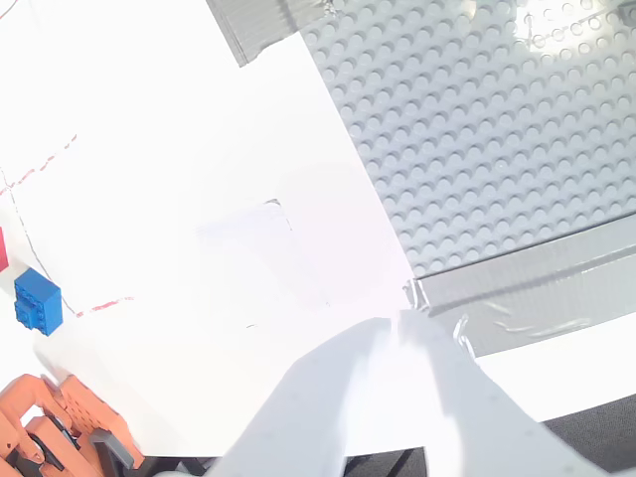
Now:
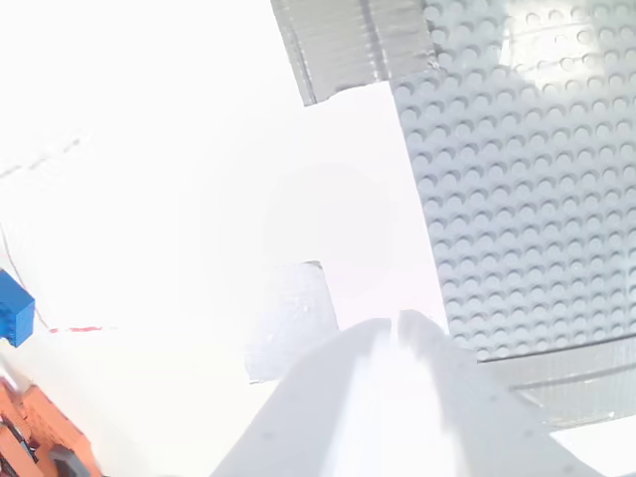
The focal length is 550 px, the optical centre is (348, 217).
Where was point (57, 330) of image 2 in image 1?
[82, 313]
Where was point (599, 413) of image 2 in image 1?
[575, 319]
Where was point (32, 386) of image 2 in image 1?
[69, 376]
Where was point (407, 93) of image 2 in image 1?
[315, 38]
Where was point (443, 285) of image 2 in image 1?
[384, 201]
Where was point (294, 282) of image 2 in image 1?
[260, 222]
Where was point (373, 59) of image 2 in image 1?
[284, 16]
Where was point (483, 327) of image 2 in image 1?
[430, 238]
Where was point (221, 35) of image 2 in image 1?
[168, 26]
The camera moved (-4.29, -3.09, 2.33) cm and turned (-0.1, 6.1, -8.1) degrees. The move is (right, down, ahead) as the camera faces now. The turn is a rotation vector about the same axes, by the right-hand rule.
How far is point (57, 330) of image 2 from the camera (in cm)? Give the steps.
Match in image 1: (82, 313)
Lens distortion: too large to triangulate
Estimated depth ~ 26.5 cm
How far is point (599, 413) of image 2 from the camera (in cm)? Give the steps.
Match in image 1: (575, 319)
Lens distortion: too large to triangulate
Estimated depth ~ 20.0 cm
